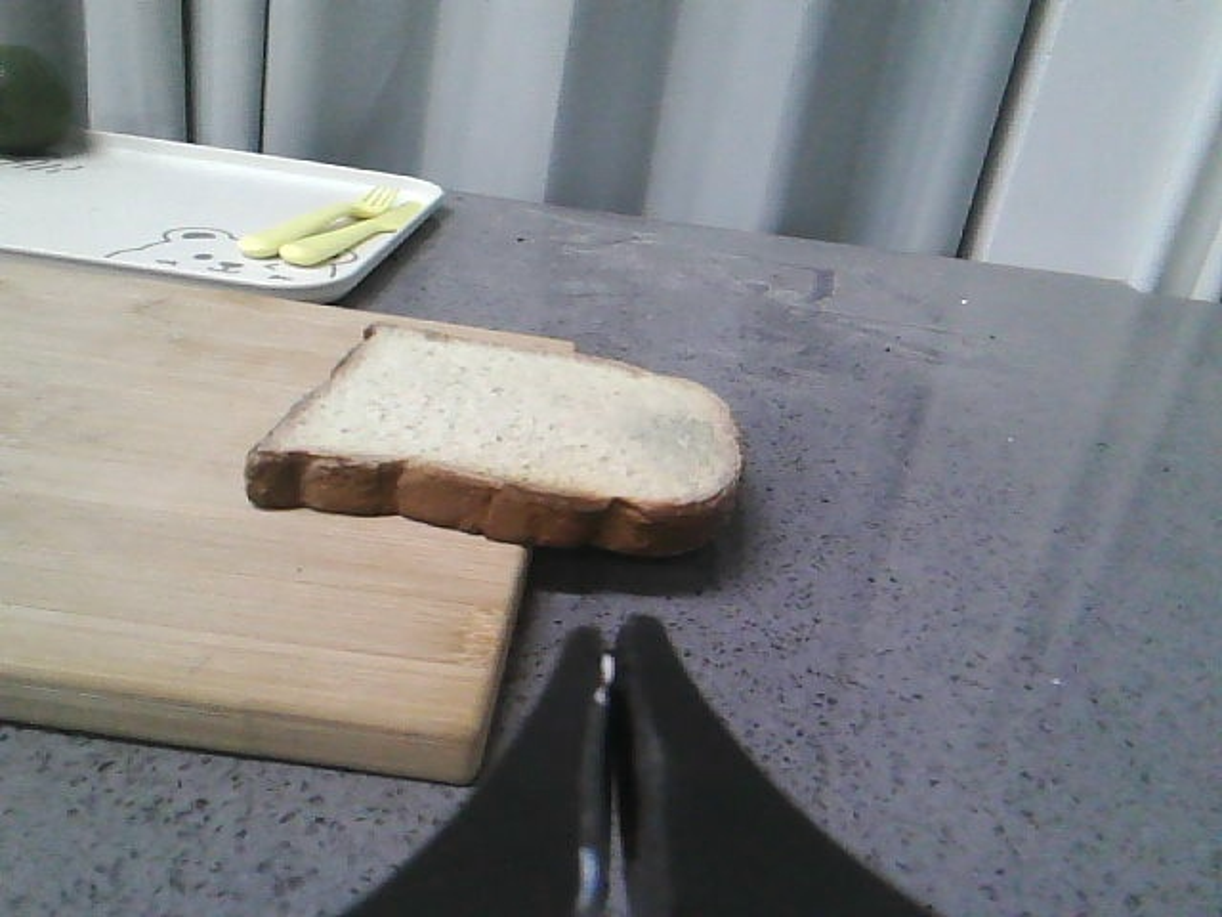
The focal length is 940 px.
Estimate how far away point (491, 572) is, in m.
0.246
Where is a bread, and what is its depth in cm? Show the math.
Location: (527, 447)
Edge pixels: (290, 411), (738, 474)
Apparent span = √((738 − 290)² + (474 − 411)²) = 452 px
True span ≈ 13.4 cm
Depth = focal length × true span ÷ apparent span = 940 × 13.4 ÷ 452 = 27.9 cm
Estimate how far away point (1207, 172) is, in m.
0.669
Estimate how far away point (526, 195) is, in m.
0.743
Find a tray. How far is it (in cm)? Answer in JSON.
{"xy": [128, 201], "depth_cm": 55.8}
